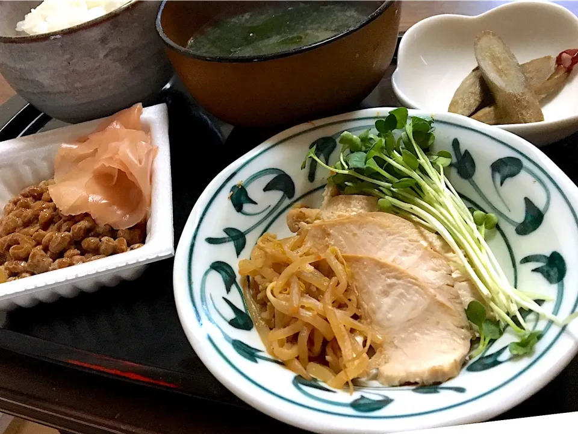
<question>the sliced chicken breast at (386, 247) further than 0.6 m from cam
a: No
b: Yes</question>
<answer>a</answer>
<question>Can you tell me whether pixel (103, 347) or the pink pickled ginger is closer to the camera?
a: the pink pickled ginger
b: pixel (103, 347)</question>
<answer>b</answer>
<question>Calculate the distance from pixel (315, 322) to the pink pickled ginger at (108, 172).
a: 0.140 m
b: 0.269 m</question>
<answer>a</answer>
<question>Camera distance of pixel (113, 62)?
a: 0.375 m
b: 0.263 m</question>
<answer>a</answer>
